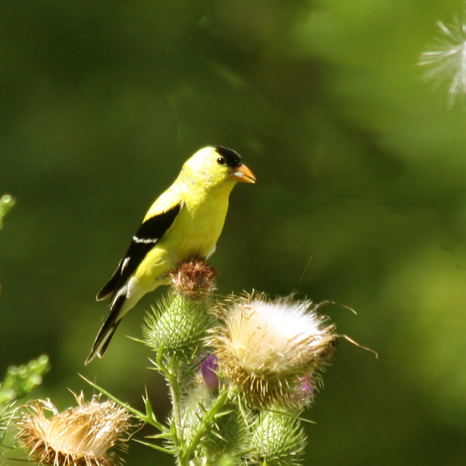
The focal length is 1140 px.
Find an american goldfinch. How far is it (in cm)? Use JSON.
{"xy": [173, 232], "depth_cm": 57.1}
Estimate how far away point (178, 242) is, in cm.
57.0
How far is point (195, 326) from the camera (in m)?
0.50
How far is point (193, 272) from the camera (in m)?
0.51
